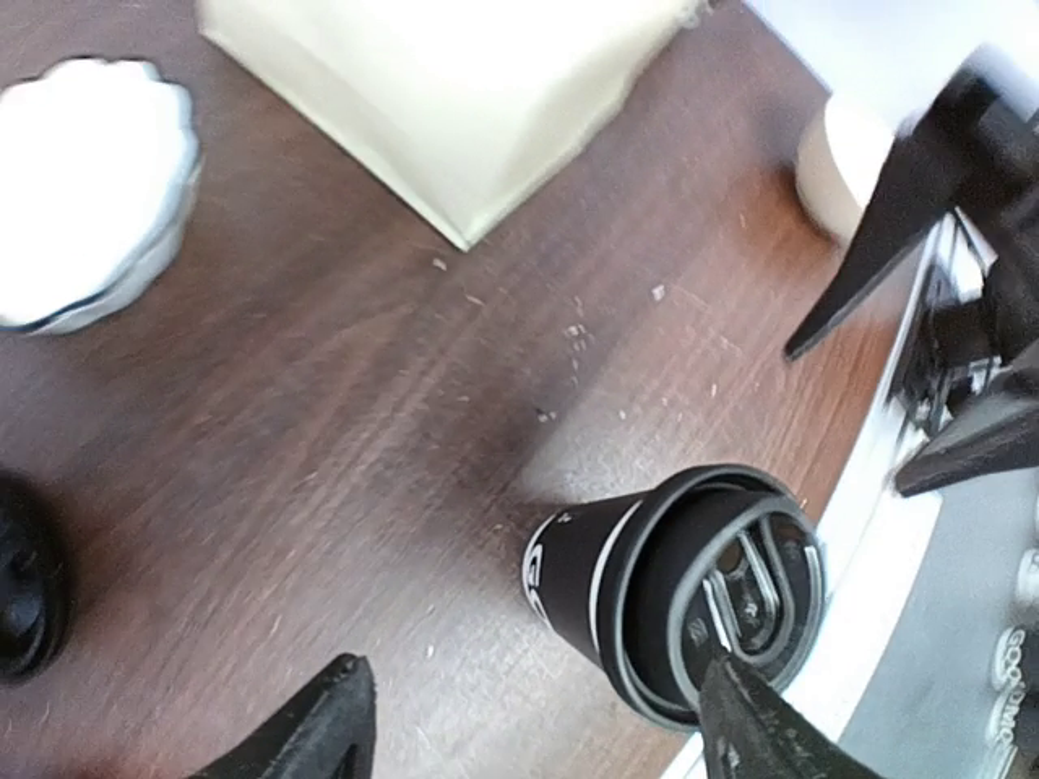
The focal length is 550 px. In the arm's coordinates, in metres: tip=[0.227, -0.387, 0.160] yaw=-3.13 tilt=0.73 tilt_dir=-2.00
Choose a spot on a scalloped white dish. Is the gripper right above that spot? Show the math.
Scalloped white dish: at (99, 142)
Spot straight below the gripper: (420, 594)
Offset right in the image: about -0.170 m
Offset up in the image: about 0.182 m
Image right, in the arm's axes = (cos(yaw), sin(yaw)) = (cos(-3.13), sin(-3.13)) = (-1.000, -0.012)
Image up, in the arm's axes = (-sin(yaw), cos(yaw)) = (0.012, -1.000)
Move = offset right * image right + offset up * image up = -0.170 * (-1.000, -0.012) + 0.182 * (0.012, -1.000) = (0.172, -0.180) m
New position = tip + move = (0.227, -0.387) + (0.172, -0.180) = (0.399, -0.567) m
Length of the move = sqrt(0.172^2 + (-0.180)^2) = 0.249 m
Lined up (within 0.02 m)? 0.249 >= 0.02, so no
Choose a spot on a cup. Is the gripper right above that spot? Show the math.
Cup: at (684, 568)
Spot straight below the gripper: (420, 594)
Offset right in the image: about 0.050 m
Offset up in the image: about 0.019 m
Image right, in the arm's axes = (cos(yaw), sin(yaw)) = (cos(-3.13), sin(-3.13)) = (-1.000, -0.012)
Image up, in the arm's axes = (-sin(yaw), cos(yaw)) = (0.012, -1.000)
Move = offset right * image right + offset up * image up = 0.050 * (-1.000, -0.012) + 0.019 * (0.012, -1.000) = (-0.050, -0.020) m
New position = tip + move = (0.227, -0.387) + (-0.050, -0.020) = (0.177, -0.407) m
Length of the move = sqrt((-0.050)^2 + (-0.020)^2) = 0.054 m
Lined up (within 0.02 m)? 0.054 >= 0.02, so no
